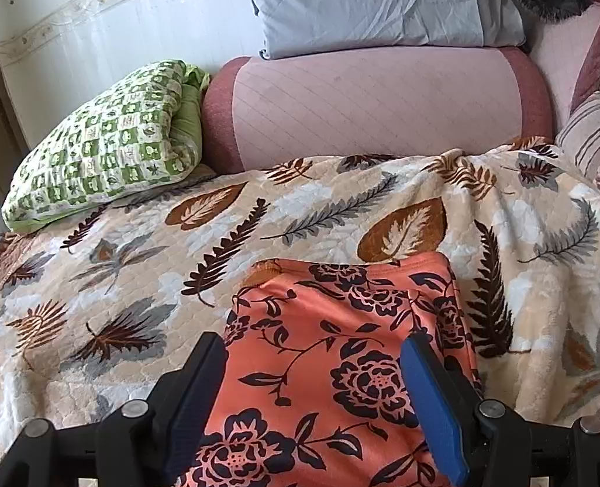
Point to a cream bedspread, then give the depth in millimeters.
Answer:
(81, 298), 482 millimeters

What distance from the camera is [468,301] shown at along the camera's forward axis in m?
0.371

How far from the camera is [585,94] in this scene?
21.97 inches

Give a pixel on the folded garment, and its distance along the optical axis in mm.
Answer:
(338, 391), 254 mm

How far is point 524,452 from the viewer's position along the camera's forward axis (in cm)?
5.7

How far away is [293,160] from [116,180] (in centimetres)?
37.1

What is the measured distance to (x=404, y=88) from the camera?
66.2 cm

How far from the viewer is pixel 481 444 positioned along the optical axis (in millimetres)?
66

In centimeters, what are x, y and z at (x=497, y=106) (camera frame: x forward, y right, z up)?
(63.2, 41.3, 28.9)

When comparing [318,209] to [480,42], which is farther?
[480,42]

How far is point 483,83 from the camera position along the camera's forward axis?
0.631m

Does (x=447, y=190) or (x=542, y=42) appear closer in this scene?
(x=447, y=190)

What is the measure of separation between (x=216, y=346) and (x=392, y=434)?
161 millimetres

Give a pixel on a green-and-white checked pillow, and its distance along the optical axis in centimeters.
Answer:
[110, 146], 64.0 centimeters

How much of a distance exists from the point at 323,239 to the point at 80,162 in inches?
20.97

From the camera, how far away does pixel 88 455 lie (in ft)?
0.204

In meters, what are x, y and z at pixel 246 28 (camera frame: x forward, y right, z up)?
(0.839, -0.148, 0.577)

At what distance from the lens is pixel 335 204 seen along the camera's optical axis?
1.881 ft

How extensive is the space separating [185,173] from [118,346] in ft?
1.285

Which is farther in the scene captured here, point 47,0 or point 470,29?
point 47,0

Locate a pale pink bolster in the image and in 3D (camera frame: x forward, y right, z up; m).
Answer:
[379,105], at (0.676, 0.160, 0.278)
